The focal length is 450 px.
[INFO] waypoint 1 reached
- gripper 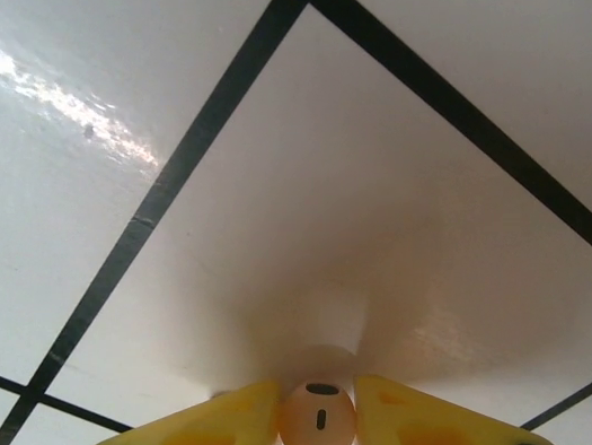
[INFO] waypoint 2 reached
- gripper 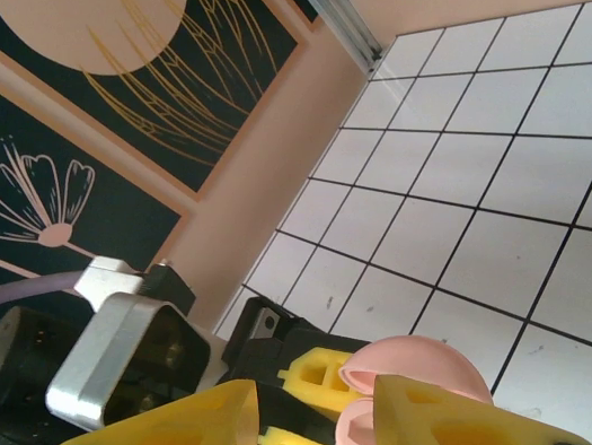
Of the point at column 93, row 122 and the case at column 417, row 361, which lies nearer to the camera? The case at column 417, row 361
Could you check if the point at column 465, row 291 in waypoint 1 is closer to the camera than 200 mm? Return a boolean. True
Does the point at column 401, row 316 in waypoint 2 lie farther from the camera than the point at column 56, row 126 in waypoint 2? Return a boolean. False
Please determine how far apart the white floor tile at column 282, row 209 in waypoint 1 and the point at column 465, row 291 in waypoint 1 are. 38 mm
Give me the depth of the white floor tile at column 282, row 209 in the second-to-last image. 73 mm
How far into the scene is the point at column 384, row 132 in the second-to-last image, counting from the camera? 66 mm
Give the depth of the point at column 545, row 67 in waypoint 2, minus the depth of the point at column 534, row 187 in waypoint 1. 457 mm
